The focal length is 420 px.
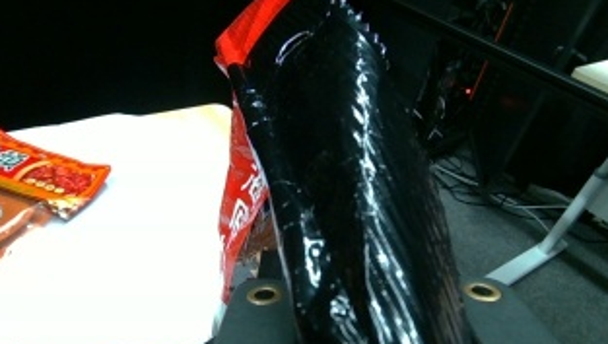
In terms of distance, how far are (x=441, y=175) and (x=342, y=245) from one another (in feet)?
6.462

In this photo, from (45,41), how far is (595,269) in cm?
192.1

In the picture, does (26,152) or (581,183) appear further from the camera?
(581,183)

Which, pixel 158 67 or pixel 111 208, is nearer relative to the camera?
pixel 111 208

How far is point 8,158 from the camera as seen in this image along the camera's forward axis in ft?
1.605

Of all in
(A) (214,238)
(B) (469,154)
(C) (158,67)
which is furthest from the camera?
(B) (469,154)

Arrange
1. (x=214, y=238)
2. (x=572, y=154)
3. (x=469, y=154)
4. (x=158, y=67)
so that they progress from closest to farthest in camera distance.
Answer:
(x=214, y=238) < (x=158, y=67) < (x=572, y=154) < (x=469, y=154)

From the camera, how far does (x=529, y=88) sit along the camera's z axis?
59.16 inches

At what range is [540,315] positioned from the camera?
4.443ft

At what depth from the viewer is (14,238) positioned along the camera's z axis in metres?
0.403

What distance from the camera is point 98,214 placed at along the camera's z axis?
1.504 ft

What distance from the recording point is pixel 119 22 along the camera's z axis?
3.177 feet

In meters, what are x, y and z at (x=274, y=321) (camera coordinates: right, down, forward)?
(-0.005, 0.025, 0.071)

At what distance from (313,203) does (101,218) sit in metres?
0.443

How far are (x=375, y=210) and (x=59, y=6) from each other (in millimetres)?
997

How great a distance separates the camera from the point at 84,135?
0.567 meters

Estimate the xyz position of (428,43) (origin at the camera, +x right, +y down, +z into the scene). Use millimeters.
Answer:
(443, -455, 1521)

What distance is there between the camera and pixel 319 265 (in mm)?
64

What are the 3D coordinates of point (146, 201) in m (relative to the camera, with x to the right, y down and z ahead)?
(-0.182, 0.034, 0.489)

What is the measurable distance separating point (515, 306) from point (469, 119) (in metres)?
2.126

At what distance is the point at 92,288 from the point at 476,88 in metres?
1.926

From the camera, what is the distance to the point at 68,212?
44.4 centimetres

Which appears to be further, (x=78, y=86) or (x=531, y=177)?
(x=531, y=177)
